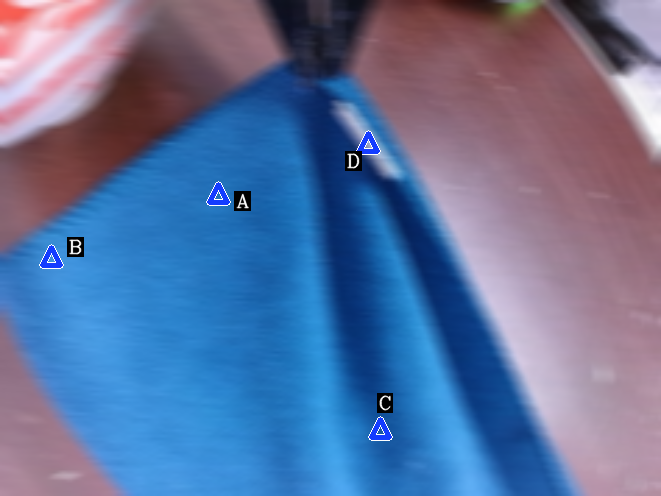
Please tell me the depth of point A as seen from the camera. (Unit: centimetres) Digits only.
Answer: 10.8
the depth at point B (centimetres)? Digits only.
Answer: 9.2
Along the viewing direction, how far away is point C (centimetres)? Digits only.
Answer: 10.3
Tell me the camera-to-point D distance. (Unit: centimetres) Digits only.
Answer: 11.6
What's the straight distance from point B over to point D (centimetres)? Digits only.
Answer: 11.6
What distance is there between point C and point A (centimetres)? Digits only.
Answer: 9.2
